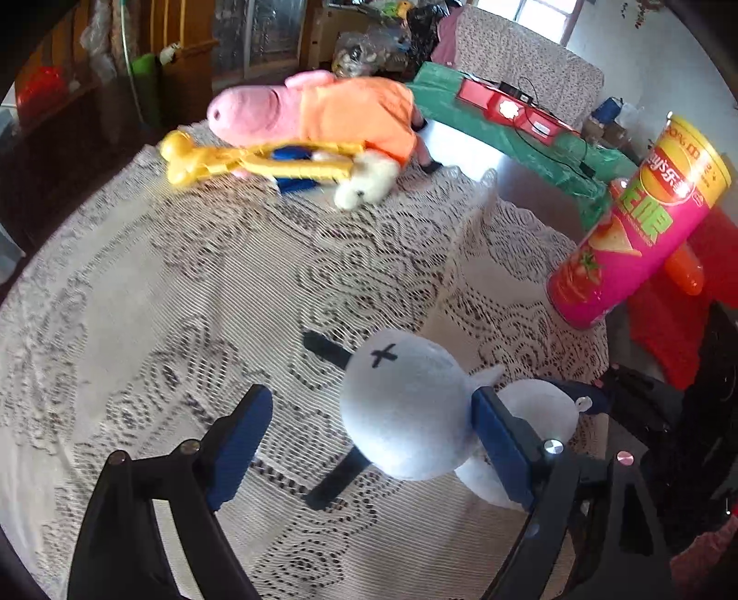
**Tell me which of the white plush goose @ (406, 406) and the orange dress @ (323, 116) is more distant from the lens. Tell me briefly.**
The orange dress.

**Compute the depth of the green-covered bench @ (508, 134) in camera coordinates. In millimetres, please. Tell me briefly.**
Looks like 726 mm.

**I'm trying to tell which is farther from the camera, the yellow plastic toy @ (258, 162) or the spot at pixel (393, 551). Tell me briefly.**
The yellow plastic toy @ (258, 162) is the farther one.

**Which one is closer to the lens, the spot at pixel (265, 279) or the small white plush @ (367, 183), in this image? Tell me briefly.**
The spot at pixel (265, 279) is closer.

